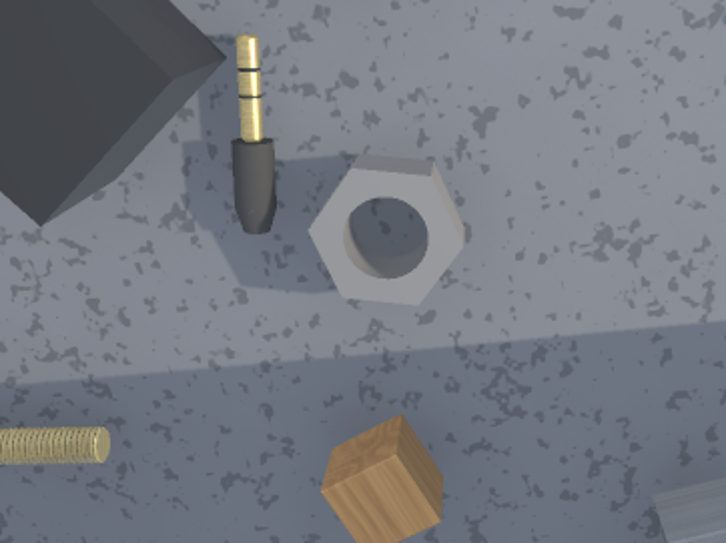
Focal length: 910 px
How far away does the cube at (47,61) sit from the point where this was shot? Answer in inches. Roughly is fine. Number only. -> 9
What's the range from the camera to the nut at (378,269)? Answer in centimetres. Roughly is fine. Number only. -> 27
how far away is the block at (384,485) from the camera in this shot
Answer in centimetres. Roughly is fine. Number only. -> 28
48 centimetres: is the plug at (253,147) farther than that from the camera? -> no
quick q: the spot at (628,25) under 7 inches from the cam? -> no
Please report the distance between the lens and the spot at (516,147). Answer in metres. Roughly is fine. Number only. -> 0.27
